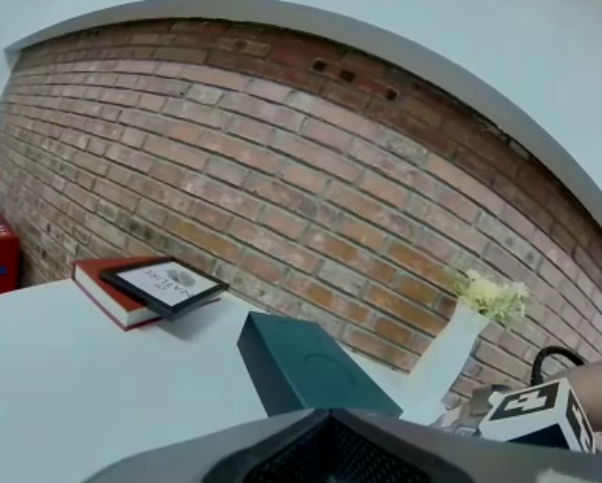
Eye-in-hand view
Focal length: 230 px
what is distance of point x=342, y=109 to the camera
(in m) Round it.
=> ~0.56 m
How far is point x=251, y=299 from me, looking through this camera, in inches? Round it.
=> ~23 in
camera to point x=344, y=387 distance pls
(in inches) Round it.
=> ~10 in
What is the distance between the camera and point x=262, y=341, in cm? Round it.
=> ~30 cm
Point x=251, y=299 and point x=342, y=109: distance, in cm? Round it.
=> ~52 cm
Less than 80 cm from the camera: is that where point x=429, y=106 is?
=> Yes
